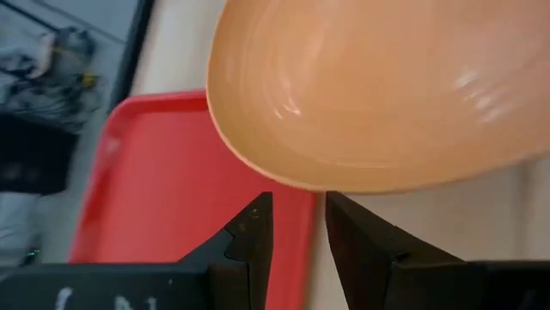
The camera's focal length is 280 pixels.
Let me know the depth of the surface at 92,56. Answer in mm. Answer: 2509
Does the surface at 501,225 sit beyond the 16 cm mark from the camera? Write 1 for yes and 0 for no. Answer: 1
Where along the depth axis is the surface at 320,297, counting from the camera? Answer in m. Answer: 0.254
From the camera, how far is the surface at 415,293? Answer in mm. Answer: 52
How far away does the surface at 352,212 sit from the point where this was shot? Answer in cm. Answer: 8.5
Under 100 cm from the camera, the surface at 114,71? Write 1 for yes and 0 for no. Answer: 0
